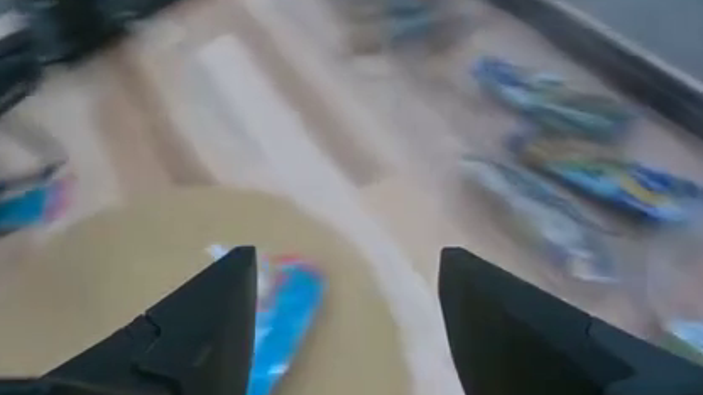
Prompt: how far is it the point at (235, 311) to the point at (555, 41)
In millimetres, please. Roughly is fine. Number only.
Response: 489

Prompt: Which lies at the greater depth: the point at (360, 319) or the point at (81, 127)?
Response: point at (81, 127)

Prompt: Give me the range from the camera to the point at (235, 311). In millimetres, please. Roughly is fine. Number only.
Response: 82

